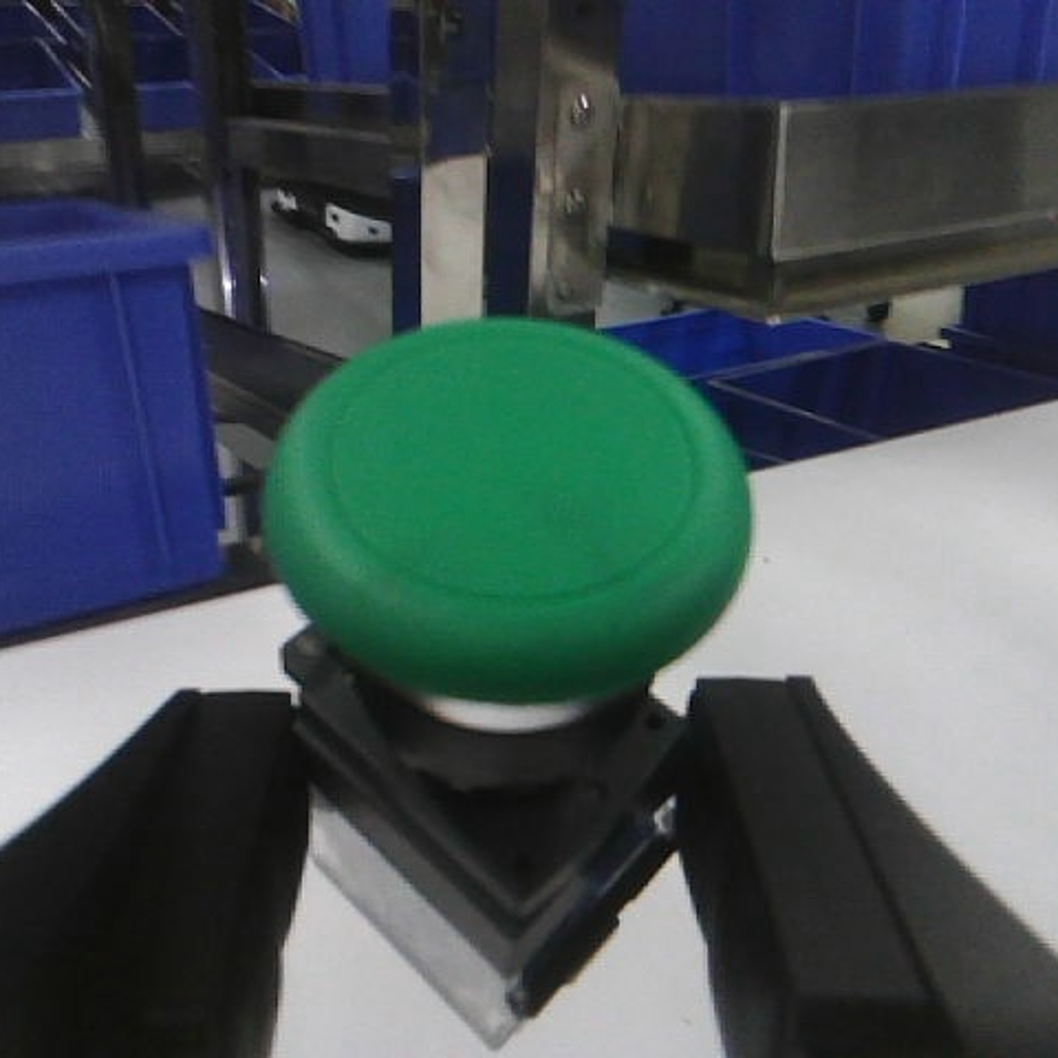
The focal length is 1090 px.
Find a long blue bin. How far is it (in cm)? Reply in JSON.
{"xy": [16, 479], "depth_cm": 48.4}
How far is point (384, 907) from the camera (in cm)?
11.8
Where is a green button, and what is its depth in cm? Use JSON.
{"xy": [510, 519], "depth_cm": 8.8}
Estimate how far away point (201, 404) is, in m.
0.520
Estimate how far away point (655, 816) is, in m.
0.109
